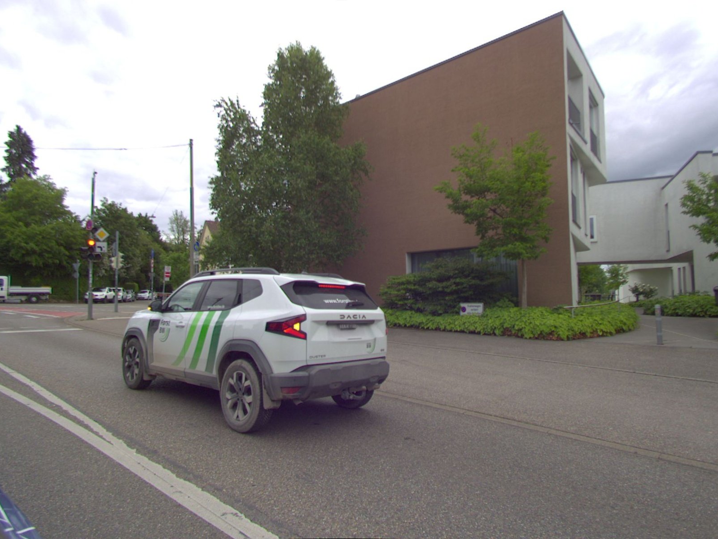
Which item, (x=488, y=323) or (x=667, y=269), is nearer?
(x=488, y=323)

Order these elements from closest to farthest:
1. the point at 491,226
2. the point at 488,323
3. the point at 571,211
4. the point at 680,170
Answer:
the point at 488,323 < the point at 571,211 < the point at 491,226 < the point at 680,170

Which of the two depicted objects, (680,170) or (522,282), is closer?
(522,282)

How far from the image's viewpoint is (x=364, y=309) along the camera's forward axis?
3878 millimetres

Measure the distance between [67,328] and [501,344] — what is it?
13844mm

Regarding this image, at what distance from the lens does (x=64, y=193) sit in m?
41.5

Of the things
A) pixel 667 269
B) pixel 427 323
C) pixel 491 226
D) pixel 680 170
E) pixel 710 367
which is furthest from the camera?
pixel 667 269

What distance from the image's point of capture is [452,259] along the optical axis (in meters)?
15.3

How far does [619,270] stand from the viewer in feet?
119

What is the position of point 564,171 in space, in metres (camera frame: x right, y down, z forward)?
(6.58, -3.04, 14.58)

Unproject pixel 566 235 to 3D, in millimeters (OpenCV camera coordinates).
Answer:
(6618, -1054, 14465)

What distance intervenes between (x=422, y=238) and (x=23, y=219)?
39547mm

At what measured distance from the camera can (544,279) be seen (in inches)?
587

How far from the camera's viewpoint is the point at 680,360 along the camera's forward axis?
8.75 meters

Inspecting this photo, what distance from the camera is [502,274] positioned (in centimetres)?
1505

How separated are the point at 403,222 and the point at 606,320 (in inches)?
340

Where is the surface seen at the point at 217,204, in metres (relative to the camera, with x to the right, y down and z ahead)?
(-5.56, -2.49, 17.41)

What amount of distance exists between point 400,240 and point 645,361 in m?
11.2

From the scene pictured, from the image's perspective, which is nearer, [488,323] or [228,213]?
[488,323]

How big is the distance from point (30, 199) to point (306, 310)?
156 feet

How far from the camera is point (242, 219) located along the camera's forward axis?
1580 cm

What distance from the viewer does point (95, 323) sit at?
16838 millimetres

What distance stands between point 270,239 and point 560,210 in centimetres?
943
